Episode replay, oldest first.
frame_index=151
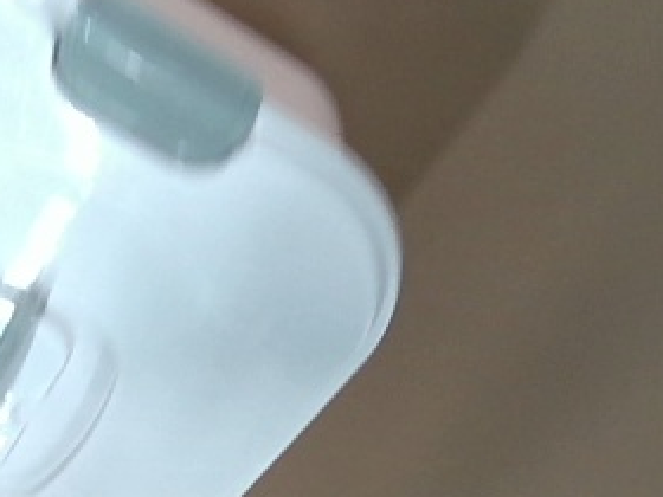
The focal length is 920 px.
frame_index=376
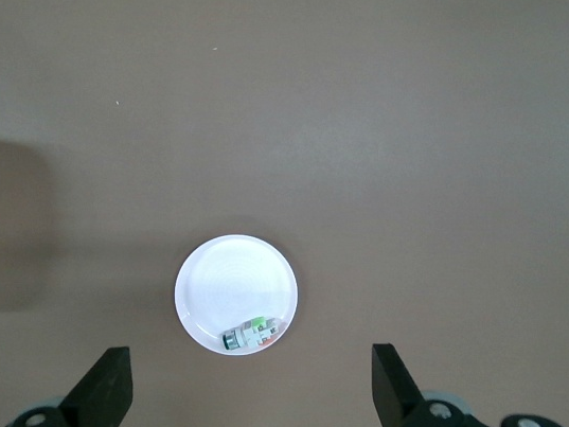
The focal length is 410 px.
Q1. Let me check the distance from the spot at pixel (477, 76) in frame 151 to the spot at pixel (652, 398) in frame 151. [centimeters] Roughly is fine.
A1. They're about 22 cm apart.

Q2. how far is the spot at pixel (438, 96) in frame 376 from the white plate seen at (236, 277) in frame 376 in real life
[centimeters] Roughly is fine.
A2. Approximately 42 cm.

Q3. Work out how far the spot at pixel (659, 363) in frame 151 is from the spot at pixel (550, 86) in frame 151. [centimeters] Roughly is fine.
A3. 18 cm

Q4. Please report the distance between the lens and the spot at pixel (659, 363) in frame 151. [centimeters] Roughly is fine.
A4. About 53 cm.

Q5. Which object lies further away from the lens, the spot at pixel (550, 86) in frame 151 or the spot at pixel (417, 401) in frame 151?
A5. The spot at pixel (417, 401) in frame 151, it's more distant.

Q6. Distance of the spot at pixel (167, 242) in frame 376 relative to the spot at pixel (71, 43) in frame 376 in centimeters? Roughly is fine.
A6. 33 cm or so.

